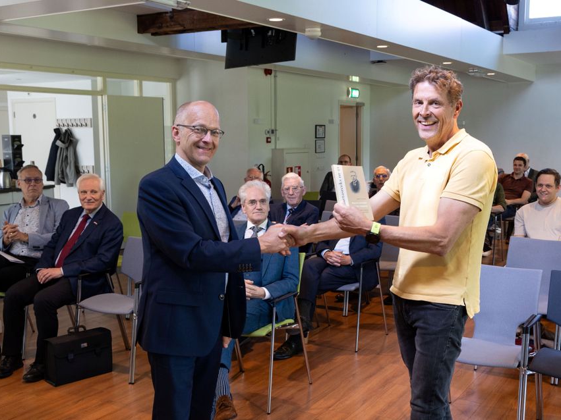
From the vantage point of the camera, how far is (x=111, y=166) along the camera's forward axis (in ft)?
29.9

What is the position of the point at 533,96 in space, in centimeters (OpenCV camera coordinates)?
(524, -235, 1252)

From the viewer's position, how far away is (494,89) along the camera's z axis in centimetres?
1298

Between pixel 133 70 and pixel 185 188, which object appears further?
pixel 133 70

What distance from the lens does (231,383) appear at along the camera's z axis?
434 centimetres

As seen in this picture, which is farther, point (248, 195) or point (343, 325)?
point (343, 325)

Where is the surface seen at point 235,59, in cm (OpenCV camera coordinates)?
(-56, -189, 770)

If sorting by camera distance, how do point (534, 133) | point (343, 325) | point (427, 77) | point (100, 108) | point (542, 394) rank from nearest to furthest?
point (427, 77) < point (542, 394) < point (343, 325) < point (100, 108) < point (534, 133)

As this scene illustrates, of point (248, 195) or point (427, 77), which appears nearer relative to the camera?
point (427, 77)

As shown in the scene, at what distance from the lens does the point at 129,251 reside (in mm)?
4832

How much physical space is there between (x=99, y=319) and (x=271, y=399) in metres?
2.52

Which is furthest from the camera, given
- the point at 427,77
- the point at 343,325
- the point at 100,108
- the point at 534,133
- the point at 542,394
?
the point at 534,133

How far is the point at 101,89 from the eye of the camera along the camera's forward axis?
8.90 metres

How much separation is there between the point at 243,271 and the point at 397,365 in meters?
2.73

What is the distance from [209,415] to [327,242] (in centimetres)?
326

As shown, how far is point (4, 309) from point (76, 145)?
15.8 feet

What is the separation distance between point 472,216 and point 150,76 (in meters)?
8.18

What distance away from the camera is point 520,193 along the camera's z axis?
9.67m

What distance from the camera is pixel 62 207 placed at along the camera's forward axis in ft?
18.3

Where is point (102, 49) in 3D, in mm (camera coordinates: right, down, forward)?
(-2470, -2230, 8605)

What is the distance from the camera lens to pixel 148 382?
14.4ft

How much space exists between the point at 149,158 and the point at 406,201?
783 centimetres

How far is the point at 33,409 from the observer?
3968mm
